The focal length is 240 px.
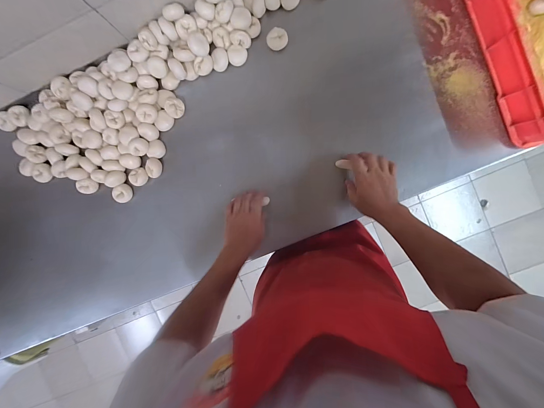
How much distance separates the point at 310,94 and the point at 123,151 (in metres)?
0.491

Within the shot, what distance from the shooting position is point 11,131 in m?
0.644

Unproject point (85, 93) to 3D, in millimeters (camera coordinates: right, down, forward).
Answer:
(-445, -264, 565)

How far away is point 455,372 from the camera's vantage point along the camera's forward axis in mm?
182

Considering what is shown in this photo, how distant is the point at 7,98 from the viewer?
68.5 cm

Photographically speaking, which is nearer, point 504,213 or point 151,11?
point 151,11

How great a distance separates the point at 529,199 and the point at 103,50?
2.119 meters

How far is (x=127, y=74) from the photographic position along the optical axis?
22.20 inches

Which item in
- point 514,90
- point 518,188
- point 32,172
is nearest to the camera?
point 514,90

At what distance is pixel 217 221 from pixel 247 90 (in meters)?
0.352

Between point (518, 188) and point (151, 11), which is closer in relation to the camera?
point (151, 11)

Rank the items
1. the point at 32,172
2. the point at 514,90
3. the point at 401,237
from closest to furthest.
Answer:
the point at 401,237, the point at 514,90, the point at 32,172

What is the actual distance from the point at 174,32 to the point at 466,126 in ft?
2.365

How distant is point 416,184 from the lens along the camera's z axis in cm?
57.7

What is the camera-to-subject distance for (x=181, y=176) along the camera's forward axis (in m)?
0.637

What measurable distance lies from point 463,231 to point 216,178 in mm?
1537

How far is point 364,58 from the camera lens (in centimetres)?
56.2

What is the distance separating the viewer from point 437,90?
0.564m

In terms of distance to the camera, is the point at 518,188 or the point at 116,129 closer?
the point at 116,129

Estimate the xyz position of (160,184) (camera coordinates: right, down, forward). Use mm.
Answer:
(-301, -51, 638)

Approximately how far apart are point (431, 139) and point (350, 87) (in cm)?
23.0

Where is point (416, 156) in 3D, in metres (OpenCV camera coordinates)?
(0.351, -0.115, 0.576)

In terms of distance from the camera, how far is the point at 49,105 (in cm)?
58.6
